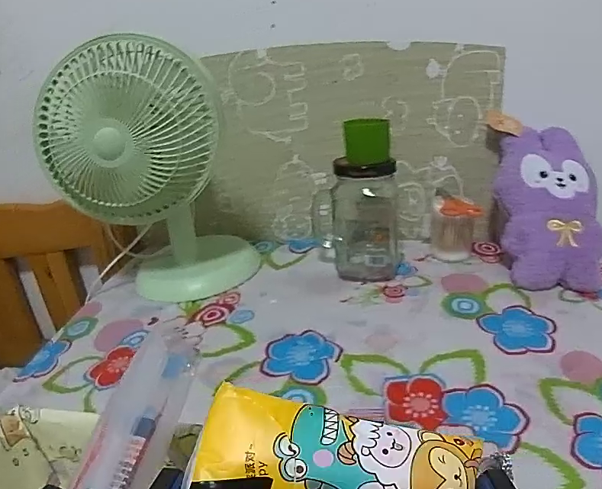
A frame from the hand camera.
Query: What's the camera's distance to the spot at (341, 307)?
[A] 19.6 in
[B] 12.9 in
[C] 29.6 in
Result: A
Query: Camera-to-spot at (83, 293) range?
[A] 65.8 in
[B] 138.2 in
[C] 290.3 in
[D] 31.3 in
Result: D
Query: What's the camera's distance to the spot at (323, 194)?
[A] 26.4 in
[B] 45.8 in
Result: A
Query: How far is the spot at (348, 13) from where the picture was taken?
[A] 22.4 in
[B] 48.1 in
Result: A
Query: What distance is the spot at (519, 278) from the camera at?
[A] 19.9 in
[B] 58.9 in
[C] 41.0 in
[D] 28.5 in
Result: A
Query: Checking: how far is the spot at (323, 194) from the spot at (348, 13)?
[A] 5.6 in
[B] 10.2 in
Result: B
